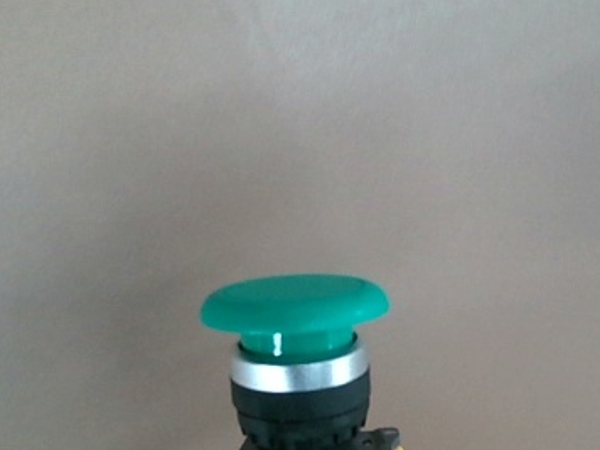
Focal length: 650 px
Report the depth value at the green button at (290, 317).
About 12.9 centimeters
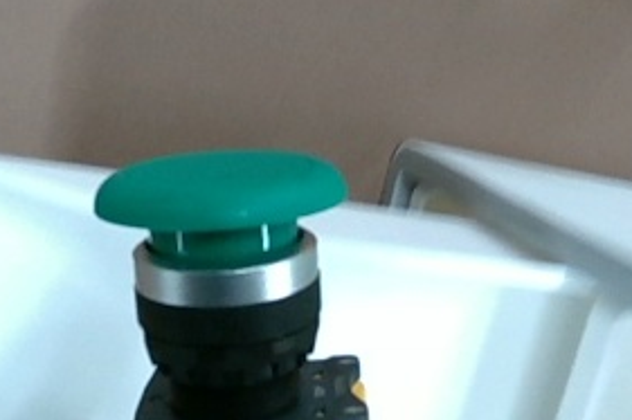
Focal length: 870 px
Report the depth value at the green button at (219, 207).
About 12.9 centimeters
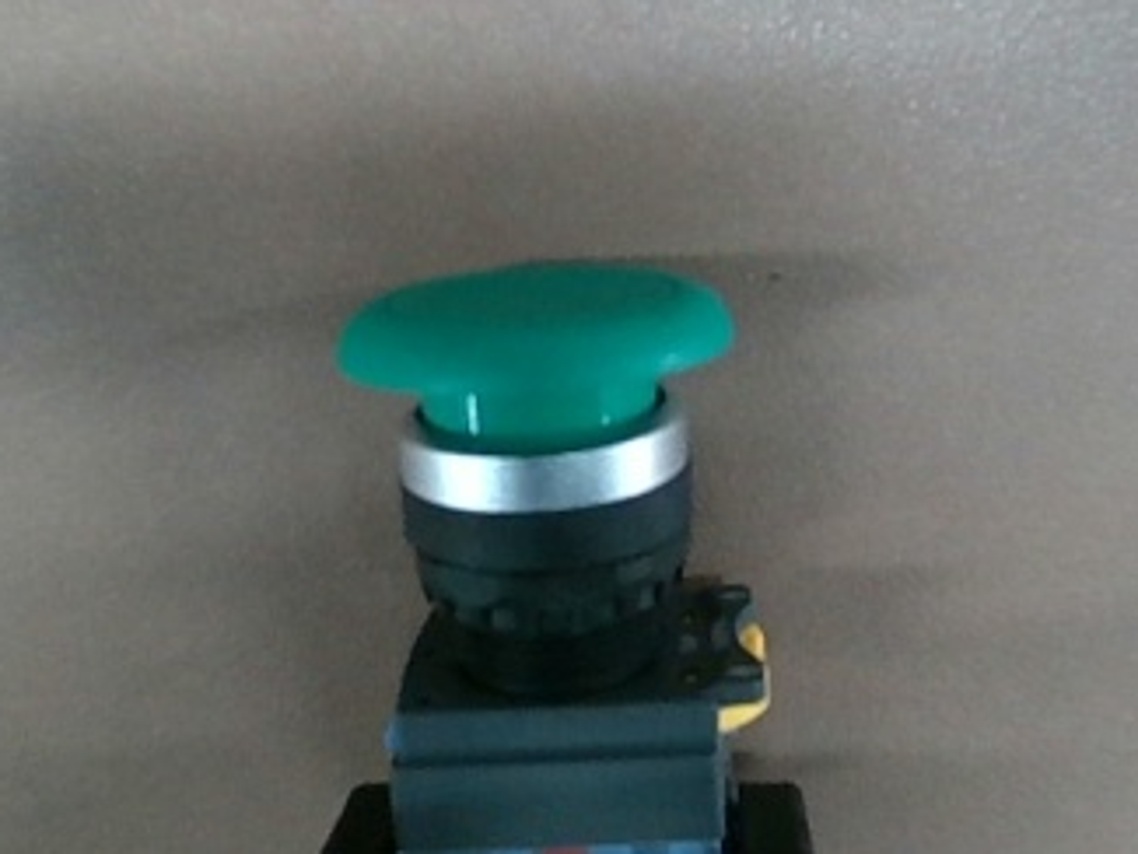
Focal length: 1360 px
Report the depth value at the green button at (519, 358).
About 13.1 centimeters
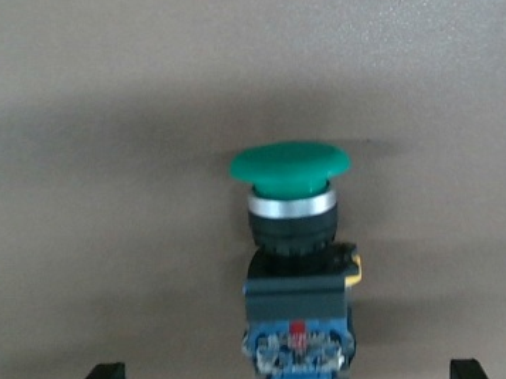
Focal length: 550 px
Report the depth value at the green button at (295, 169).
About 17.5 centimeters
